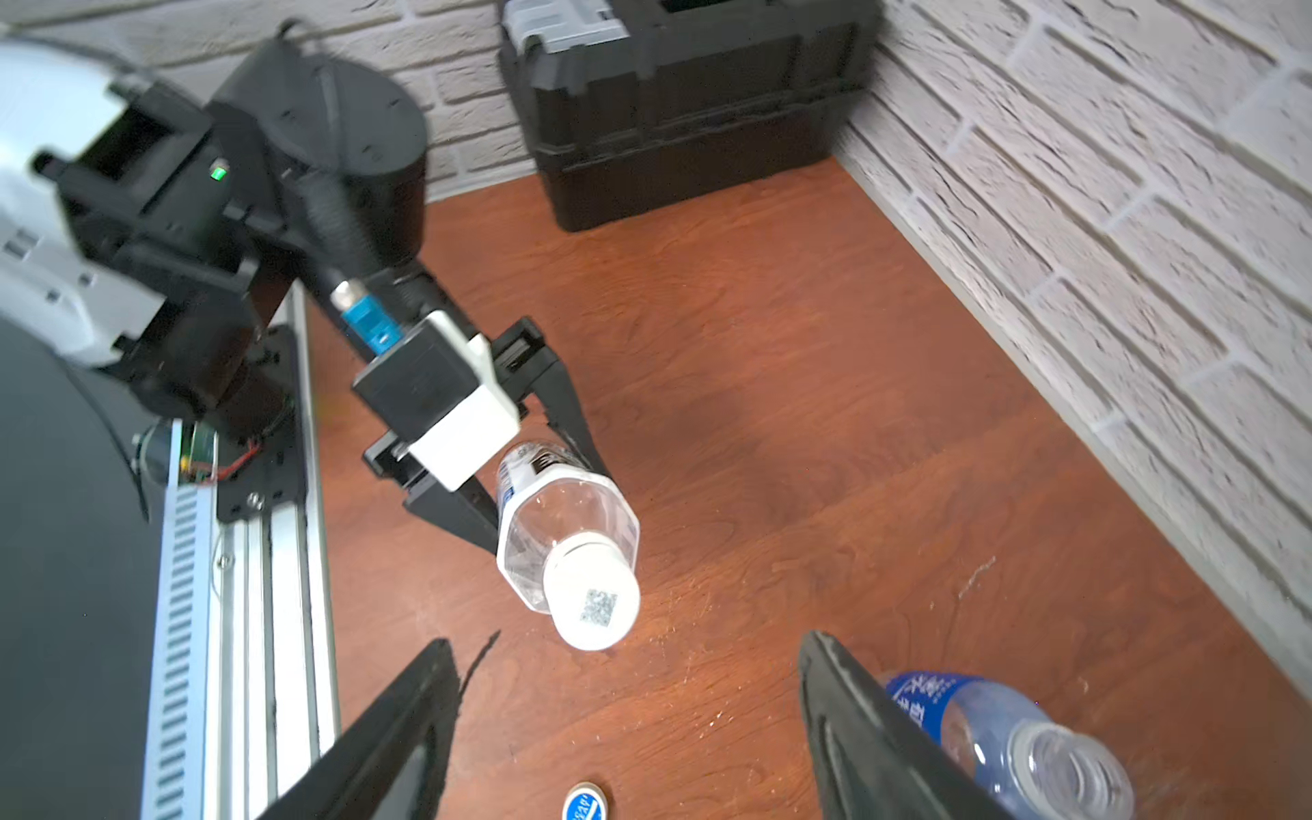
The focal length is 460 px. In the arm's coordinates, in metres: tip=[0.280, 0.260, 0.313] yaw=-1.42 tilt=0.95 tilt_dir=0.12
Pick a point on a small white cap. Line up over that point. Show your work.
Small white cap: at (594, 603)
Going straight down, the gripper lands at: (619, 664)
Error right in the image ~ -0.011 m
Error up in the image ~ 0.016 m
Image right, in the arm's axes = (cos(yaw), sin(yaw)) = (cos(-1.42), sin(-1.42)) = (0.150, -0.989)
Image up, in the arm's axes = (-sin(yaw), cos(yaw)) = (0.989, 0.150)
Move = error right * image right + error up * image up = -0.011 * (0.150, -0.989) + 0.016 * (0.989, 0.150) = (0.014, 0.013) m
Goal = tip + move = (0.280, 0.260) + (0.014, 0.013) = (0.294, 0.273) m
Distance to move = sqrt(0.014**2 + 0.013**2) = 0.019 m
Lined up before the move (within 0.02 m)? 0.019 < 0.02, so yes
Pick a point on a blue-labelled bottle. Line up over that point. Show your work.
Blue-labelled bottle: at (995, 730)
Going straight down, the gripper lands at: (619, 664)
Error right in the image ~ 0.165 m
Error up in the image ~ -0.023 m
Image right, in the arm's axes = (cos(yaw), sin(yaw)) = (cos(-1.42), sin(-1.42)) = (0.150, -0.989)
Image up, in the arm's axes = (-sin(yaw), cos(yaw)) = (0.989, 0.150)
Move = error right * image right + error up * image up = 0.165 * (0.150, -0.989) + (-0.023) * (0.989, 0.150) = (0.002, -0.167) m
Goal = tip + move = (0.280, 0.260) + (0.002, -0.167) = (0.282, 0.093) m
Distance to move = sqrt(0.002**2 + (-0.167)**2) = 0.167 m
Lined up before the move (within 0.02 m)? 0.167 >= 0.02, so no
